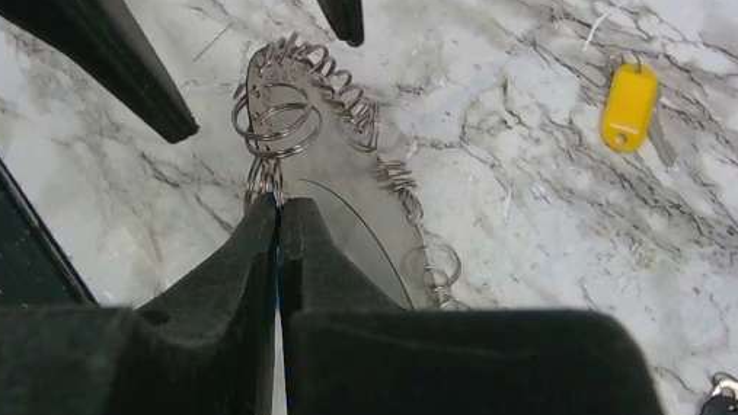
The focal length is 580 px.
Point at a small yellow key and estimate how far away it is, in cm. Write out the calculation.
Location: (635, 83)
Edge pixels: (619, 150), (640, 64)
Size in the image = sqrt((640 - 619)^2 + (150 - 64)^2) = 89 px
True size ≈ 4.8 cm
Distance = focal length * true size / size in the image = 580 * 4.8 / 89 = 31.3 cm
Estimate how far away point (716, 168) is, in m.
0.289
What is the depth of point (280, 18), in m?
0.336
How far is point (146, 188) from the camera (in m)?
0.317
